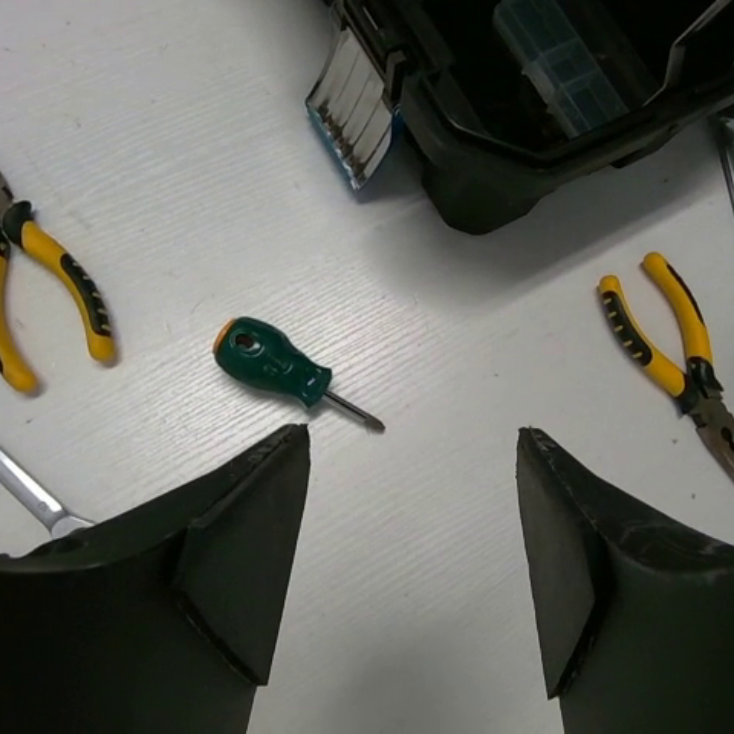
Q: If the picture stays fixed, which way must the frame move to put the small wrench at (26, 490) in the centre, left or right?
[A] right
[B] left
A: [B] left
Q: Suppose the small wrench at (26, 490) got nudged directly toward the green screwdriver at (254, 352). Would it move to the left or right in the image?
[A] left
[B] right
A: [B] right
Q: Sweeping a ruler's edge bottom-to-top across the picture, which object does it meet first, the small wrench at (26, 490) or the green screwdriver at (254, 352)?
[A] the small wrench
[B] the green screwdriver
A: [A] the small wrench
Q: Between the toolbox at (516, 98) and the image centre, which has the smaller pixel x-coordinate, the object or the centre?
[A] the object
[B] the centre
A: [B] the centre
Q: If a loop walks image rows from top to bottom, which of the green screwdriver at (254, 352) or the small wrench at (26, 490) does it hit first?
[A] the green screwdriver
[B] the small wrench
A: [A] the green screwdriver
